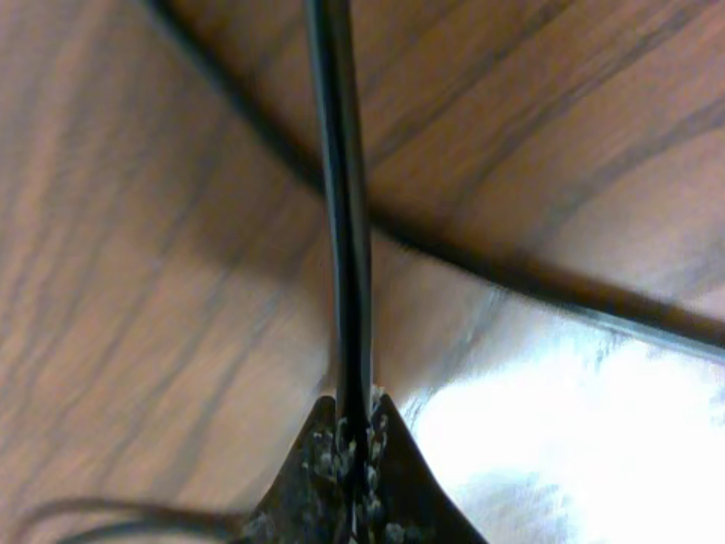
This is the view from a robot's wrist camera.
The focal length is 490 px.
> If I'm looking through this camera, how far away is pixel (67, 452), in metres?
about 0.13 metres
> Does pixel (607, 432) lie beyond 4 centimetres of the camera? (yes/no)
yes
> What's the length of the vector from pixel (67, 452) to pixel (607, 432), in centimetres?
about 13 centimetres
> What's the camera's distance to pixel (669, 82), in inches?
about 3 inches
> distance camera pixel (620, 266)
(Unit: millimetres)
about 82 millimetres
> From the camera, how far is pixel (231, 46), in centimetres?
about 8 centimetres
